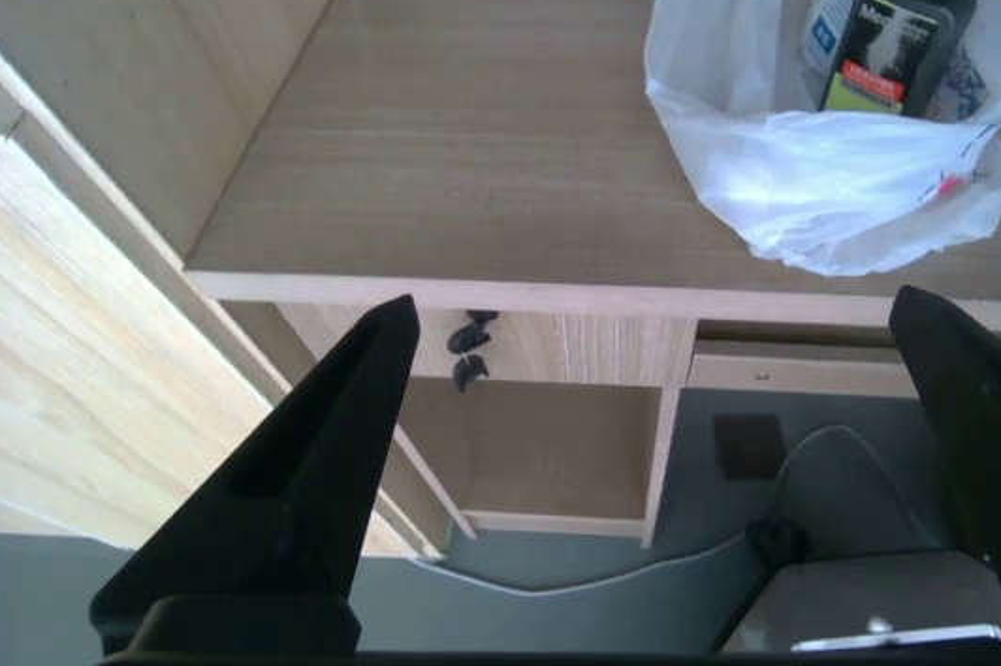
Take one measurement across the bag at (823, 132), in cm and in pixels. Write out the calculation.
Real size ≈ 17.7 cm
Edge pixels: (667, 132), (996, 132)
Size in the image = 996 - 667 = 329 px
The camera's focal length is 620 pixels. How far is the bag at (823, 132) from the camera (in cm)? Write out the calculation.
Distance from the camera = focal length * real size / size in the image = 620 * 17.7 / 329 = 33.4 cm
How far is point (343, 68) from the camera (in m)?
0.49
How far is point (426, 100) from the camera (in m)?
0.47
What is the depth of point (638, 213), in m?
0.40
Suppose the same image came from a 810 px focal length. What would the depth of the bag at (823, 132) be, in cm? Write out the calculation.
Distance from the camera = focal length * real size / size in the image = 810 * 17.7 / 329 = 43.6 cm
